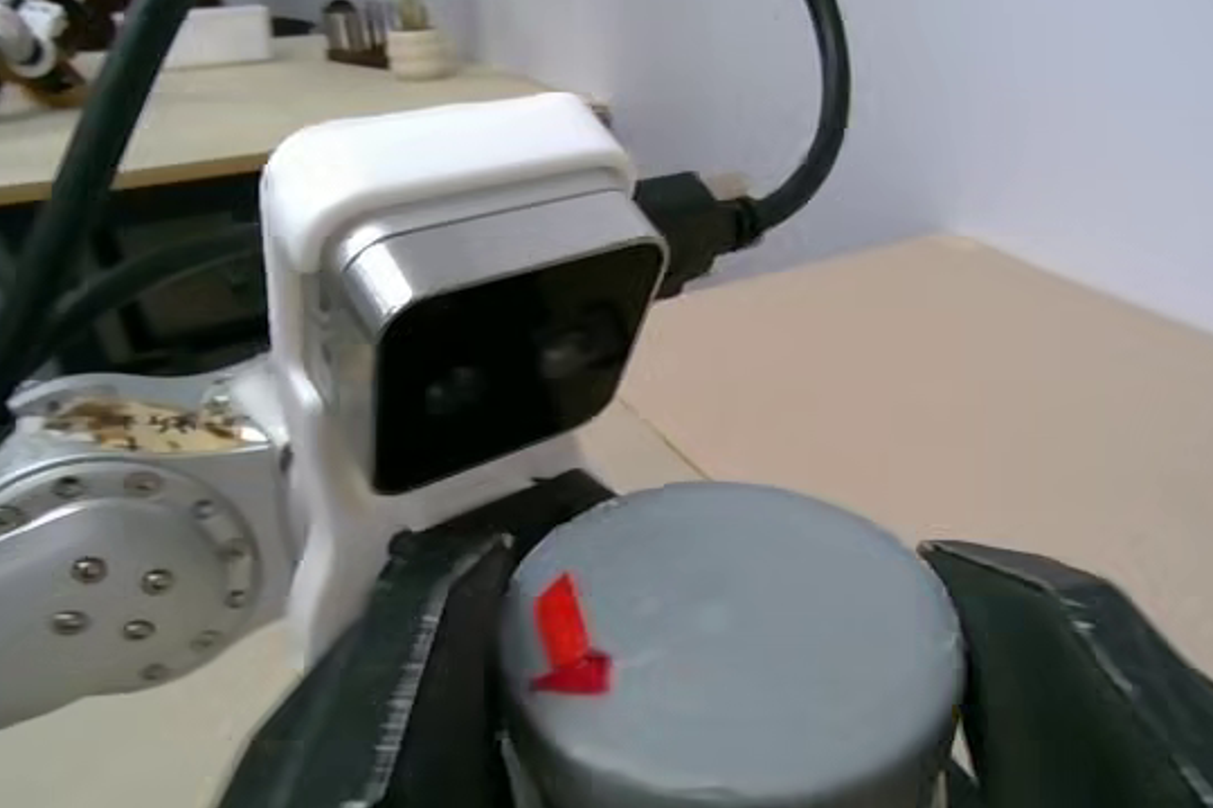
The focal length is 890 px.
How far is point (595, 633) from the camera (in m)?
0.09
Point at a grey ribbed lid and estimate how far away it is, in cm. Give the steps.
Pixel: (734, 658)
Edges: (507, 677), (962, 677)
Span in the image = 962 − 507 = 455 px
True span ≈ 4.2 cm
Distance from the camera = focal length × true span / span in the image = 890 × 4.2 / 455 = 8.2 cm
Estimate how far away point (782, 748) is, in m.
0.08
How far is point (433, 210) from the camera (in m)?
0.10
